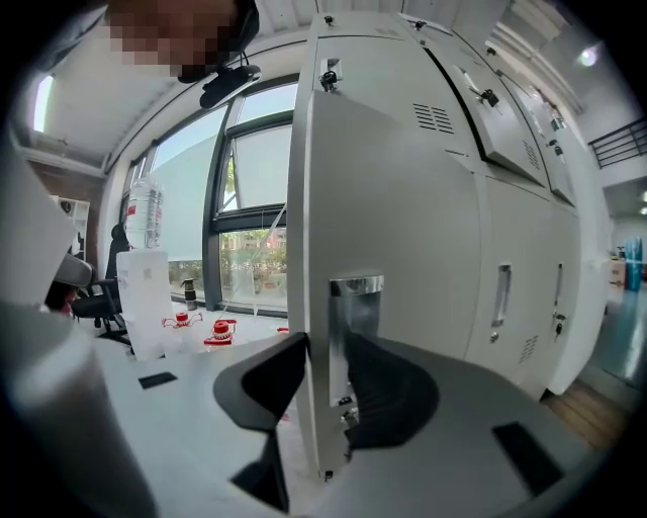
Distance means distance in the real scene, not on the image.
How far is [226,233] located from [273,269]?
0.502m

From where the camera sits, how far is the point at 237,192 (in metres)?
1.058

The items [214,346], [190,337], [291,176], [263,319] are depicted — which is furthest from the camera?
[263,319]

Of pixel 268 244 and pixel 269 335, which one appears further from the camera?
pixel 268 244

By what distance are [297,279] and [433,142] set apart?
0.943 feet

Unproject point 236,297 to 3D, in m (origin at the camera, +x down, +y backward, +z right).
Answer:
(0.304, -1.081, -0.700)

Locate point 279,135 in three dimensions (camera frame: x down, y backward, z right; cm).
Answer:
(-97.5, -97.8, -35.9)

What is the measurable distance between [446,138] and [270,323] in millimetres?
1041

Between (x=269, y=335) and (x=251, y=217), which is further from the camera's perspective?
(x=251, y=217)

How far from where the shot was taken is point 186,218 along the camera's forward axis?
3.613 feet

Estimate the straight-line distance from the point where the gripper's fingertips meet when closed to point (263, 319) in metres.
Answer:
0.952

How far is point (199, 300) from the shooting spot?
1.060m

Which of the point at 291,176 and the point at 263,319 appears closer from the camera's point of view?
the point at 291,176

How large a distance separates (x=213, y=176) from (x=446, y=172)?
1391mm

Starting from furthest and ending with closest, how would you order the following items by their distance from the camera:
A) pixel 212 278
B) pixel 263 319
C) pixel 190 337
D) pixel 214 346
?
1. pixel 212 278
2. pixel 263 319
3. pixel 190 337
4. pixel 214 346

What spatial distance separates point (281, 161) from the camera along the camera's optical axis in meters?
0.982

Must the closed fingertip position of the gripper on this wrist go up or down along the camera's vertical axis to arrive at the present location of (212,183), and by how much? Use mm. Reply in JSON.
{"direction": "up", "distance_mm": 633}

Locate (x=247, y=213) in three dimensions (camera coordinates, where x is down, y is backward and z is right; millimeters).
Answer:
(-308, -951, -531)

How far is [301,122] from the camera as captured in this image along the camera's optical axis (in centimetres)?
19.3

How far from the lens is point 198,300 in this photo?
1062mm

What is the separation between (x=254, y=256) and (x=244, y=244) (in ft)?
0.424

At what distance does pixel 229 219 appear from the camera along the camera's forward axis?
0.984 meters

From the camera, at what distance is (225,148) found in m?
0.976

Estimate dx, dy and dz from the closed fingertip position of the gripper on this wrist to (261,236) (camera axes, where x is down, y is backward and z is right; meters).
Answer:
(-0.212, -0.894, -0.433)

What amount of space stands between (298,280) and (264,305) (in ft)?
3.101

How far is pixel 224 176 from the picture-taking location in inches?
40.77
